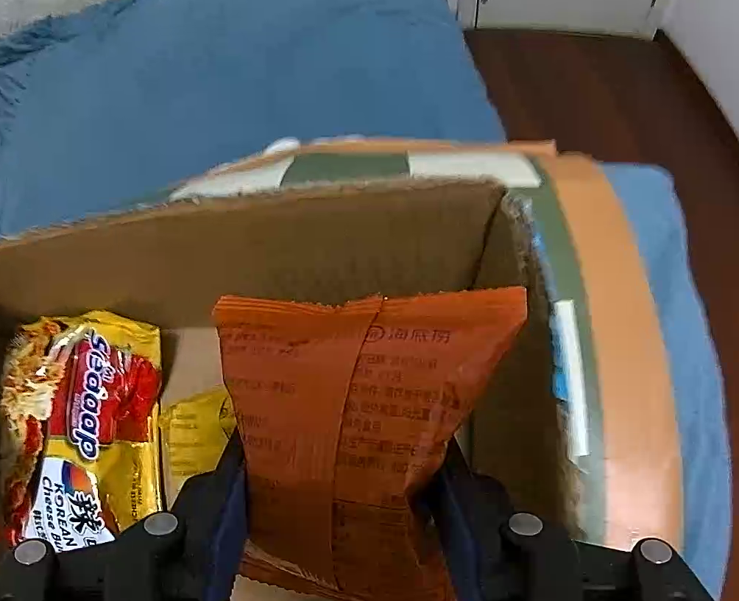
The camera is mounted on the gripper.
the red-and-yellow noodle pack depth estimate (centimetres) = 18.1
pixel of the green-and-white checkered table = Not in frame
